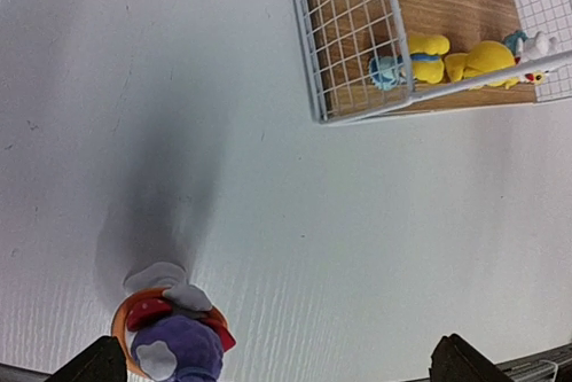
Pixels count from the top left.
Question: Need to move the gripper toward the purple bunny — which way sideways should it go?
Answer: Left.

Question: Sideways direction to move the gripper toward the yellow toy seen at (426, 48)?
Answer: Right.

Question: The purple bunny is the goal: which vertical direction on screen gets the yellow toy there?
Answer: Down.

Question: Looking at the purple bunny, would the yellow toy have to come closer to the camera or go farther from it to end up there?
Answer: Closer.

